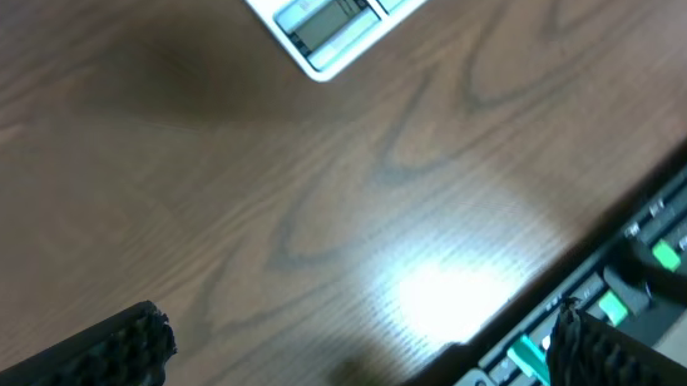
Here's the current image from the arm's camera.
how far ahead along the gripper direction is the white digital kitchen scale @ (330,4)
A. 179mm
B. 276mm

B

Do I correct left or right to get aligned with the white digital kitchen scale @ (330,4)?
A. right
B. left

B

